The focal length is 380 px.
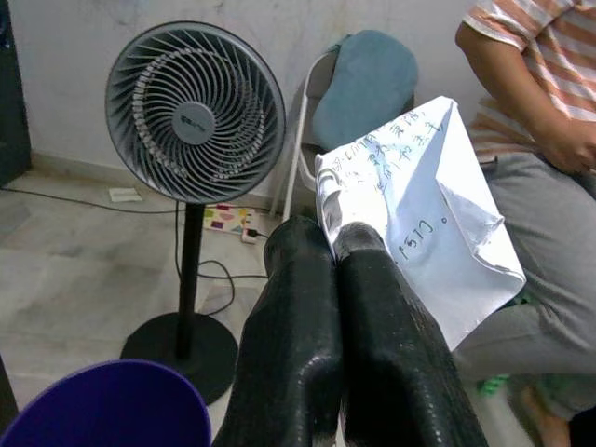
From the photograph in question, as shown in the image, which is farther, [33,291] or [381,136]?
[33,291]

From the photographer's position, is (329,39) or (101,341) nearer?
(101,341)

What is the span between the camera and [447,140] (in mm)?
115

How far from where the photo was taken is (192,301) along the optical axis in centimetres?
83.6

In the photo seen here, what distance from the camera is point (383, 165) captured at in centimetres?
11.6

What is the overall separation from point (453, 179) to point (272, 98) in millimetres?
453

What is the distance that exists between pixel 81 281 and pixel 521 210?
1.101m

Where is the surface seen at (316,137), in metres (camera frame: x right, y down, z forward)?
(0.065, -0.276, 1.260)

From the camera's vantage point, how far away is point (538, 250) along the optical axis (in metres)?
0.656

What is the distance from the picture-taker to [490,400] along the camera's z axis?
102.1 cm

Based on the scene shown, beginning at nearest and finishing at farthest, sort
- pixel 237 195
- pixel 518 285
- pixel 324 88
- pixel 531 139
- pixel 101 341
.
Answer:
pixel 518 285
pixel 237 195
pixel 531 139
pixel 101 341
pixel 324 88

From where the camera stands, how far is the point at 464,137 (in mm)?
115

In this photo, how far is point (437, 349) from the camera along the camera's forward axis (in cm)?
6.1

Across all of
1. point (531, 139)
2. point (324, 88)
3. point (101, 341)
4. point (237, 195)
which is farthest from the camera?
point (324, 88)

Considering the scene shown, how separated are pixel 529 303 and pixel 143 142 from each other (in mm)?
683

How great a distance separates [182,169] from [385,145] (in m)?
0.493

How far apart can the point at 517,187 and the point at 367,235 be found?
740 millimetres

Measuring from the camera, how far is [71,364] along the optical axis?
0.865 metres

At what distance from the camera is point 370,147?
119 mm

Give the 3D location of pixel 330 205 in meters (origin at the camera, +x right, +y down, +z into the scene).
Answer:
(0.009, -0.004, 0.104)

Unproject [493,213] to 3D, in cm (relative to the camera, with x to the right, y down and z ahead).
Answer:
(5.2, -0.2, 10.0)

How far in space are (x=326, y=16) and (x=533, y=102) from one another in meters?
0.791
